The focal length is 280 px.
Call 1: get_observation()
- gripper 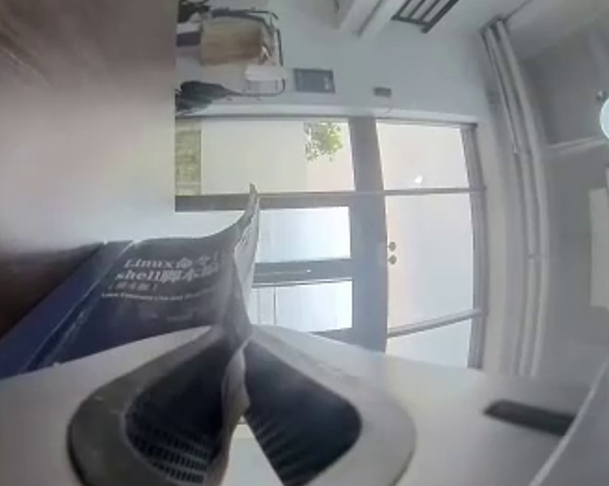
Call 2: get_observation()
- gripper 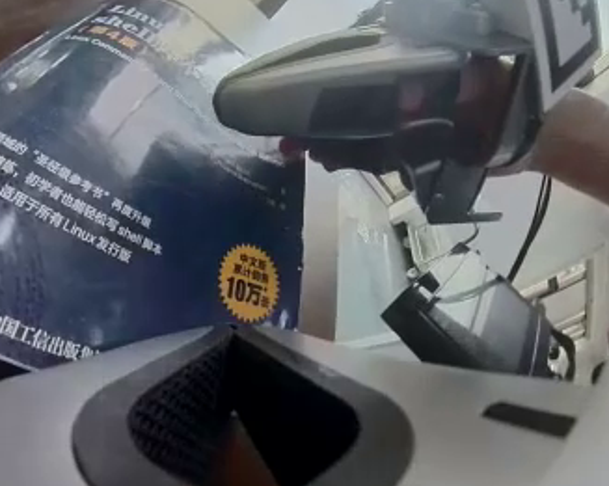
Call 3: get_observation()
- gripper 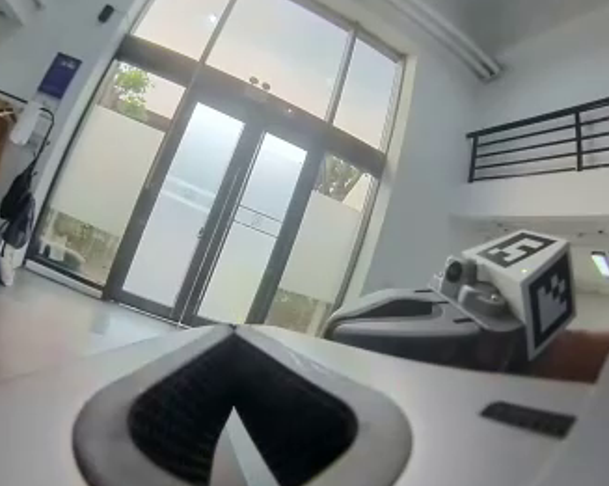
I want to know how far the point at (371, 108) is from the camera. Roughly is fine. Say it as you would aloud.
Three hundred fifty-eight centimetres.

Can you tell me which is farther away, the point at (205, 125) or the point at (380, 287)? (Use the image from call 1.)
The point at (380, 287).

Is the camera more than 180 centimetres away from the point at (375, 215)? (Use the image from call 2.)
Yes.

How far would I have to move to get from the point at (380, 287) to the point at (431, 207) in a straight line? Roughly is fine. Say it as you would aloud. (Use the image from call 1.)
One hundred twenty-three centimetres.

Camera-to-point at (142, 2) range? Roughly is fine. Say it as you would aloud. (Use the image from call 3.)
Two hundred four centimetres.

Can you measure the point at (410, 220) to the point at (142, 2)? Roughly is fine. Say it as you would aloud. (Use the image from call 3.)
Four hundred sixteen centimetres.

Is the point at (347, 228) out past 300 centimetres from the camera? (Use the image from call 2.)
No.

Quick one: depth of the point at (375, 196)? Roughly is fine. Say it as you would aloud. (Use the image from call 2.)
Three hundred thirty-three centimetres.

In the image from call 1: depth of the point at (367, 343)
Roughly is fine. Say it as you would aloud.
Three hundred forty-eight centimetres.

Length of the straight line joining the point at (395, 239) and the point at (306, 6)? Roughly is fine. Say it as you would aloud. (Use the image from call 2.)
Two hundred fifty-nine centimetres.

